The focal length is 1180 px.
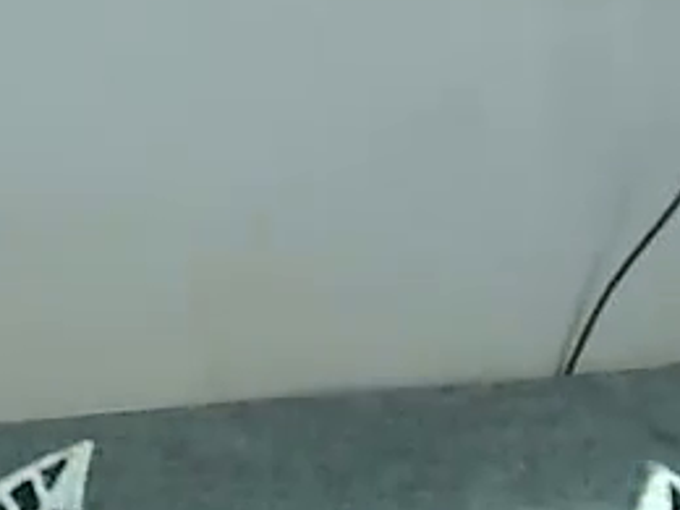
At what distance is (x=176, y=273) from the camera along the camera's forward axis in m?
0.496

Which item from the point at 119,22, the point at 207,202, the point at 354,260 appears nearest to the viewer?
the point at 119,22

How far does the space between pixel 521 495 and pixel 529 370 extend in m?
0.098

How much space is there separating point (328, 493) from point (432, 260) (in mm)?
121

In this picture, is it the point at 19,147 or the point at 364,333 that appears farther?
the point at 364,333

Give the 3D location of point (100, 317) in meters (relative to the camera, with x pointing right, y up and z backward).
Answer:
(-0.101, -0.027, -0.491)

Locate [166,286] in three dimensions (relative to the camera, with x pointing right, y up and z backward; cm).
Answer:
(-7.4, -1.3, -49.7)

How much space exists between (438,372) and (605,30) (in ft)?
0.579

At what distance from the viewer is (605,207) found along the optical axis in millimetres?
573

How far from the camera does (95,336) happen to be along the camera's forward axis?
0.493 m

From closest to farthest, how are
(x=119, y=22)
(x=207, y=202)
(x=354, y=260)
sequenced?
(x=119, y=22)
(x=207, y=202)
(x=354, y=260)

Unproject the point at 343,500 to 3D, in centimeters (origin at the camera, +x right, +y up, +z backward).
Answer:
(0.1, -10.2, -49.1)

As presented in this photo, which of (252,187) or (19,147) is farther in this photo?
(252,187)

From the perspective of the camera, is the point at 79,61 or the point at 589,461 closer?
the point at 79,61

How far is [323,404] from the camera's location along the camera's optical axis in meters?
0.552

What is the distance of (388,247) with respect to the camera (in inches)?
21.02

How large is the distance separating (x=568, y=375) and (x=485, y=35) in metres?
0.195

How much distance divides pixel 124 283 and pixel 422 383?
16.6 cm

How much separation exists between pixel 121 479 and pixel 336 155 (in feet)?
0.533

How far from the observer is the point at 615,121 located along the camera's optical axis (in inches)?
21.79

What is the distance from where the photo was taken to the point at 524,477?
0.529 metres

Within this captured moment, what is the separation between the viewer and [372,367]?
1.843ft

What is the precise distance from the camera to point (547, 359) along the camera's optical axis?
1.975ft
